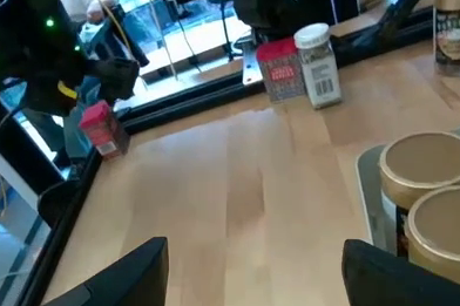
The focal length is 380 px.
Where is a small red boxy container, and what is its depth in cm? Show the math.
Pixel: (102, 128)
Endpoints: (88, 107), (119, 155)
Span in the image = sqrt((119 - 88)^2 + (155 - 107)^2) = 57 px
Real span ≈ 9.4 cm
Distance from the camera = focal length * real span / span in the image = 380 * 9.4 / 57 = 62.7 cm
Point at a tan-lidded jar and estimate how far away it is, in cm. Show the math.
Pixel: (427, 161)
Endpoints: (385, 214), (456, 134)
Span in the image = sqrt((456 - 385)^2 + (214 - 134)^2) = 107 px
Real span ≈ 7.1 cm
Distance from the camera = focal length * real span / span in the image = 380 * 7.1 / 107 = 25.2 cm
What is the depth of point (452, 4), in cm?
43.3
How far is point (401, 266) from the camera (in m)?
0.084
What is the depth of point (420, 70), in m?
0.520
